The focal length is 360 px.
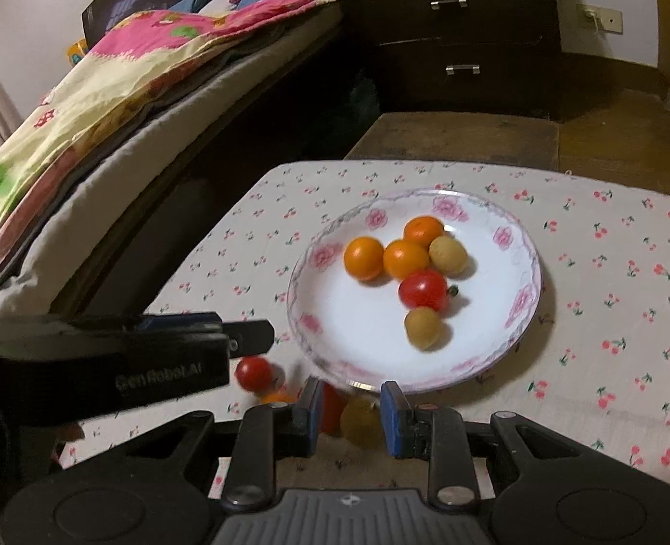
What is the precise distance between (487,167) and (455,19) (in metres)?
0.70

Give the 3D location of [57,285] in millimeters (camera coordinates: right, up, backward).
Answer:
(-312, -6, -314)

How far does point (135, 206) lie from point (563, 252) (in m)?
0.48

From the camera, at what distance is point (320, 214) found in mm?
394

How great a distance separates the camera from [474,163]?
387 mm

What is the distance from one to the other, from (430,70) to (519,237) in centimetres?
85.4

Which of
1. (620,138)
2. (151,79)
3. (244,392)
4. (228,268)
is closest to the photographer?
(244,392)

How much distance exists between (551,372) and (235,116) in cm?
57.1

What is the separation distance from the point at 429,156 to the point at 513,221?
20.4 centimetres

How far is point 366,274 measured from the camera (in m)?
0.28

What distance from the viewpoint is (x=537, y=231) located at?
10.93 inches

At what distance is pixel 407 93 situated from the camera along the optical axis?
37.98 inches

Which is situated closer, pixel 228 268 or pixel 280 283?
pixel 280 283

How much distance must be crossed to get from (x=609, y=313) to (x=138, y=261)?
494 millimetres

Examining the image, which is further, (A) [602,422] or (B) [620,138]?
(B) [620,138]

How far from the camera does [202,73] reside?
499 mm

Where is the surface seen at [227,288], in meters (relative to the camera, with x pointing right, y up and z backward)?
(-0.109, -0.015, -0.356)

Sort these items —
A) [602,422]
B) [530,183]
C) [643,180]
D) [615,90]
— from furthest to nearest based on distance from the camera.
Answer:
[615,90] > [643,180] > [530,183] > [602,422]

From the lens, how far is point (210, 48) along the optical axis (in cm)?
49.8

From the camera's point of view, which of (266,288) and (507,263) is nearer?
(507,263)

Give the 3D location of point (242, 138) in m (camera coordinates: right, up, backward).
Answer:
(-0.157, 0.230, -0.569)

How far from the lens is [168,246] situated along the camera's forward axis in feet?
1.47

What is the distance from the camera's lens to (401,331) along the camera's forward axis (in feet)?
0.84
